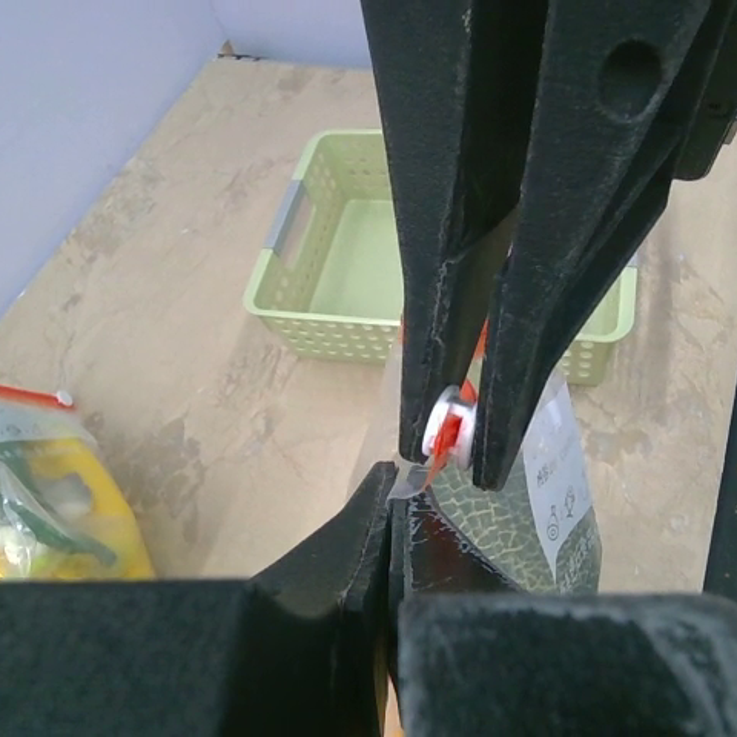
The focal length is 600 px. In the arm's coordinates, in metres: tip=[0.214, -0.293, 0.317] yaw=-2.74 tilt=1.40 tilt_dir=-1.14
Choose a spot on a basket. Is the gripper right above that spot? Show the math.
Basket: at (324, 284)
Where the gripper would land: (493, 648)
Error right in the picture ≈ -0.141 m
Error up in the picture ≈ 0.321 m
Picture right, in the arm's axes = (cos(yaw), sin(yaw)) = (cos(-2.74), sin(-2.74)) = (-0.920, -0.391)
Picture up, in the arm's axes = (-sin(yaw), cos(yaw)) = (0.391, -0.920)
Move = error right × picture right + error up × picture up = -0.141 × (-0.920, -0.391) + 0.321 × (0.391, -0.920) = (0.255, -0.240) m
Goal = tip + move = (0.214, -0.293) + (0.255, -0.240) = (0.469, -0.533) m
Distance to move = √(0.255² + (-0.240)²) = 0.350 m
Lined up (within 0.02 m)? 0.350 ≥ 0.02, so no
